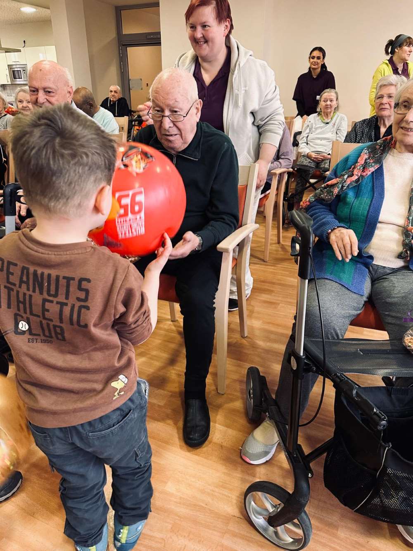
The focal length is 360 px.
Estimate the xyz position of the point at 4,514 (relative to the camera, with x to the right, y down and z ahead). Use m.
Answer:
(-0.63, 0.75, 1.14)

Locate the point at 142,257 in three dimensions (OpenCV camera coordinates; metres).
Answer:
(-0.26, -0.07, 1.49)

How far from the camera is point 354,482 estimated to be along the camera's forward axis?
3.07 ft

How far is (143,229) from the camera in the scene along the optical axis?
3.15 feet

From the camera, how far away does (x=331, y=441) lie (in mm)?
1000

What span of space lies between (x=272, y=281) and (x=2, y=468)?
204 cm

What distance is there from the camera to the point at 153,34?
24.3 feet

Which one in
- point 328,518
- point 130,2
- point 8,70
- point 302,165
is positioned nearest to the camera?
point 328,518

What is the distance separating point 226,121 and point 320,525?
1.70m

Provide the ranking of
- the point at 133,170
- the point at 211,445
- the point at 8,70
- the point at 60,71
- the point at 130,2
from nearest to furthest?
the point at 133,170 → the point at 211,445 → the point at 60,71 → the point at 130,2 → the point at 8,70

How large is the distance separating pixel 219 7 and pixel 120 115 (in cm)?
455

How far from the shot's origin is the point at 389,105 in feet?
8.06

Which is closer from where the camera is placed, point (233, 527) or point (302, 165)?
point (233, 527)

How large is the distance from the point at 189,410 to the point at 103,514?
1.79 feet

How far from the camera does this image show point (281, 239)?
341 cm

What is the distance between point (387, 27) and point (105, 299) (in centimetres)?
625

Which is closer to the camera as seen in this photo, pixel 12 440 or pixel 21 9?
pixel 12 440

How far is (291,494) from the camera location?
96 centimetres

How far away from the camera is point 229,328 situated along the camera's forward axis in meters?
2.11

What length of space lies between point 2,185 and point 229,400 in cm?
196

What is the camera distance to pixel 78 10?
6621mm

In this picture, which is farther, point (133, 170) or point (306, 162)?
point (306, 162)

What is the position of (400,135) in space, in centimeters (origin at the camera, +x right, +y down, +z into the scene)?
(70, -50, 130)
